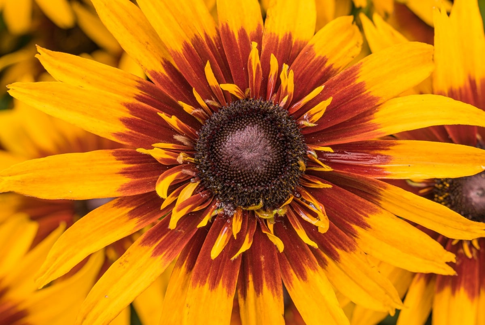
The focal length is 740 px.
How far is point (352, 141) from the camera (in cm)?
13.6
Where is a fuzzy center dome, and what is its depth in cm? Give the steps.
Location: (250, 154)
Edge pixels: (209, 118), (293, 192)
Size in pixels = √((293 - 209)² + (192 - 118)²) = 112 px
True size ≈ 2.1 cm
Depth = focal length × true size / size in pixels = 740 × 2.1 / 112 = 13.9 cm
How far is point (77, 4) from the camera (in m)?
0.178
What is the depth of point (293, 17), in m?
0.142
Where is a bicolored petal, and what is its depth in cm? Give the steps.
Location: (97, 112)
Edge pixels: (10, 85), (173, 134)
Size in pixels = √((173 - 10)² + (134 - 85)²) = 170 px
True size ≈ 3.0 cm
Depth = focal length × true size / size in pixels = 740 × 3.0 / 170 = 13.1 cm
